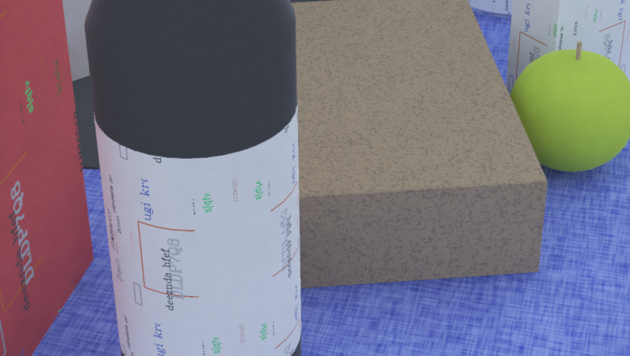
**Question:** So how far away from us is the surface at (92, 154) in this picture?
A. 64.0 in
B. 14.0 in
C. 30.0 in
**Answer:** C. 30.0 in

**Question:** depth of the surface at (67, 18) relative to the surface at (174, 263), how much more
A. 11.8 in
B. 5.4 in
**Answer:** A. 11.8 in

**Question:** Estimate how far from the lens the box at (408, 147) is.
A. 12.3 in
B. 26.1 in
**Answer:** B. 26.1 in

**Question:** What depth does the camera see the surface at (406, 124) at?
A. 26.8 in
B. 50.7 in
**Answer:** A. 26.8 in

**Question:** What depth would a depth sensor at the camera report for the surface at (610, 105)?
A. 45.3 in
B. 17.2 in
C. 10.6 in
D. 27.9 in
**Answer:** D. 27.9 in

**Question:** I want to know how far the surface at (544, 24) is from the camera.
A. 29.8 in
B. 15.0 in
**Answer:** A. 29.8 in

